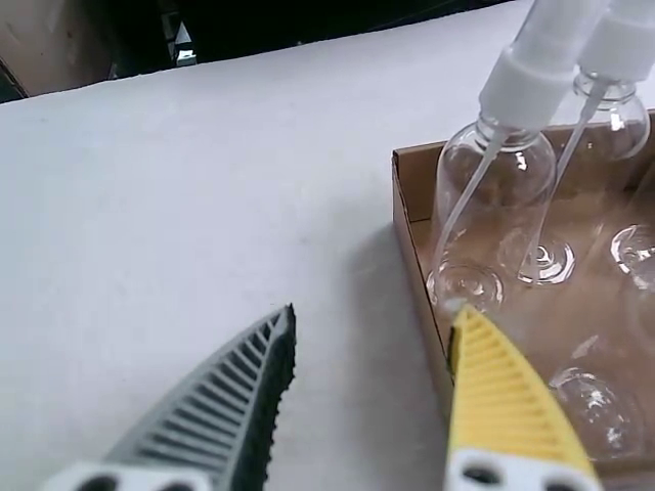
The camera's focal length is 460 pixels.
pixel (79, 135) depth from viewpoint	0.359m
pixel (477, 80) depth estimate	0.354m
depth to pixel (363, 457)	0.188m
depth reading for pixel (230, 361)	0.107m
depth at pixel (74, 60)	1.063m
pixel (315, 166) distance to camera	0.308m
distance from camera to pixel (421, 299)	0.202m
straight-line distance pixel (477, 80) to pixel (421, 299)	0.226m
